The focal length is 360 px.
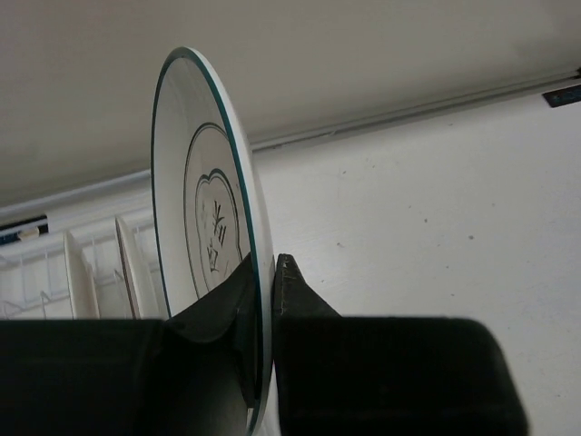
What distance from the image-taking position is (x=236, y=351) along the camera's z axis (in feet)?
0.236

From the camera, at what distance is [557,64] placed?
2.087 feet

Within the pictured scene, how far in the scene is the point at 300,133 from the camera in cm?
58.0

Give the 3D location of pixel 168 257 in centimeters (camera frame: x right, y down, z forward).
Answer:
(-7.7, 2.4, 23.8)

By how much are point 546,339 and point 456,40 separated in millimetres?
436

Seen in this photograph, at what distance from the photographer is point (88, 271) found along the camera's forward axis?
35.2 centimetres

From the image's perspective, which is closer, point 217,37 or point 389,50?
point 217,37

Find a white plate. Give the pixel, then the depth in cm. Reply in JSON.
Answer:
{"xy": [195, 163], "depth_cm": 20.0}

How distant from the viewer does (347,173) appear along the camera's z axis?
565mm

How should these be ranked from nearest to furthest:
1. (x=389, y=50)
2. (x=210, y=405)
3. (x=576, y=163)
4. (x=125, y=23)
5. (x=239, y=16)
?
(x=210, y=405), (x=125, y=23), (x=239, y=16), (x=389, y=50), (x=576, y=163)

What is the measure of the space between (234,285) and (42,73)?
366mm

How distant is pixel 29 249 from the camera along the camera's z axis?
488 millimetres

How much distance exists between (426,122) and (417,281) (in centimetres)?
28.1

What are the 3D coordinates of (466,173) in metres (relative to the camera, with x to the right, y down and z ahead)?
(0.299, -0.078, 0.580)

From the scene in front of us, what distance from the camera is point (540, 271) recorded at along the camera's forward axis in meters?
0.528

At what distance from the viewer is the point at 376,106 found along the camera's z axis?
58.1 centimetres

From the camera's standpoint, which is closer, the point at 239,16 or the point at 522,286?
the point at 239,16

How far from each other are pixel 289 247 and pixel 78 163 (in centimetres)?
31.2
